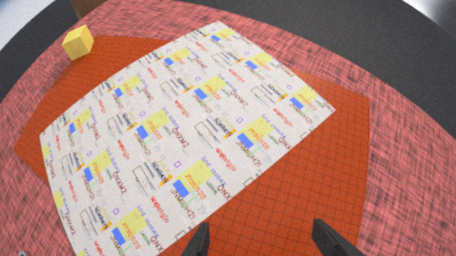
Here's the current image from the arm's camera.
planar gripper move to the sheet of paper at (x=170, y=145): 78 mm to the left; 57 mm up.
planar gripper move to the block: 254 mm to the left; 211 mm up.
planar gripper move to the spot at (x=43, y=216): 227 mm to the left; 11 mm down.
